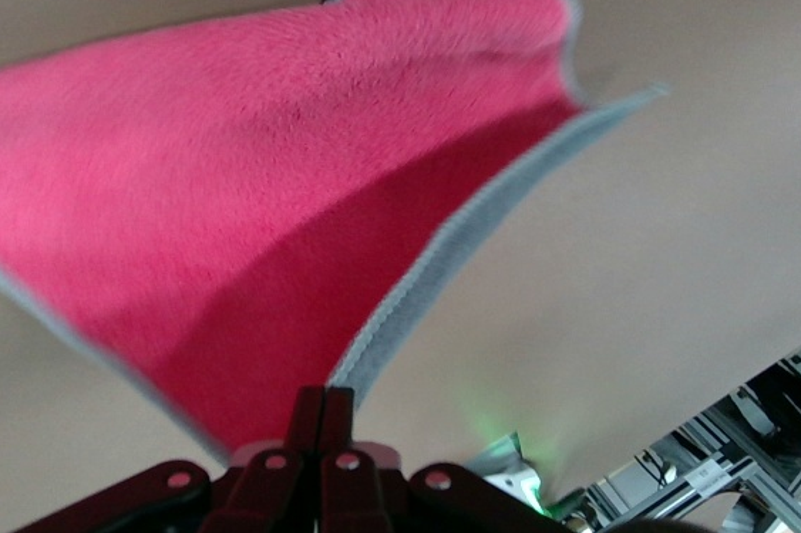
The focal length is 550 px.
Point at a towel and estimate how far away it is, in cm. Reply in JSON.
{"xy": [234, 203], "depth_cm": 23.3}
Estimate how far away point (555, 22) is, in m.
0.25
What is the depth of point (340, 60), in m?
0.21
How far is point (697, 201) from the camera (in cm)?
40.6
